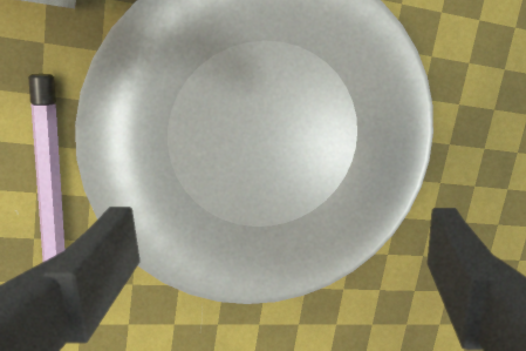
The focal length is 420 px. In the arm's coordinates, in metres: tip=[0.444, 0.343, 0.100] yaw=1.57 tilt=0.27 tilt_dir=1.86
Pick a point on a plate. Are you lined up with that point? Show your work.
Plate: at (255, 127)
Spot straight below the gripper: (245, 141)
Error right in the picture ~ 0.006 m
Error up in the picture ~ 0.007 m
Picture right, in the arm's axes = (cos(yaw), sin(yaw)) = (cos(1.57), sin(1.57)) = (0.001, 1.000)
Picture up, in the arm's axes = (-sin(yaw), cos(yaw)) = (-1.000, 0.001)
Move = error right * picture right + error up * picture up = 0.006 * (0.001, 1.000) + 0.007 * (-1.000, 0.001) = (-0.007, 0.006) m
New position = tip + move = (0.444, 0.343) + (-0.007, 0.006) = (0.437, 0.349) m
Distance to move = sqrt((-0.007)**2 + 0.006**2) = 0.009 m
Lined up (within 0.02 m)? 0.009 < 0.02, so yes
